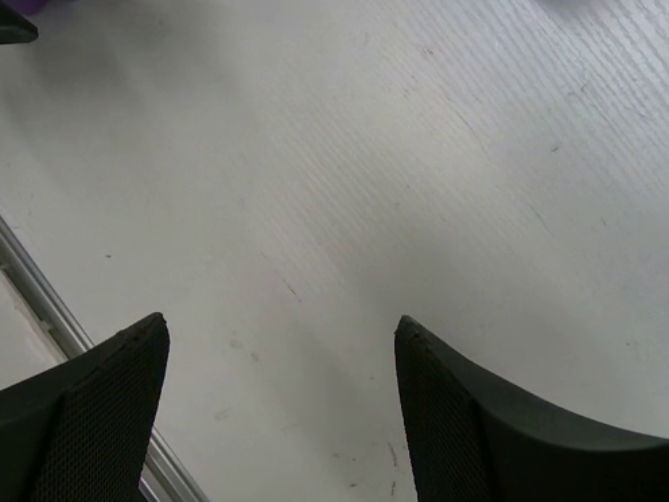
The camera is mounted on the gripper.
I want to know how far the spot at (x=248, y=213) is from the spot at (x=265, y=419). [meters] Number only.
0.134
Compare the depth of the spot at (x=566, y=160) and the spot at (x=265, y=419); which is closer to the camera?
spot at (x=566, y=160)
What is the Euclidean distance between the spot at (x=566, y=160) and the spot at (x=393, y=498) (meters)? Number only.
0.215
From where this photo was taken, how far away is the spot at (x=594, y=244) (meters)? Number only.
0.259
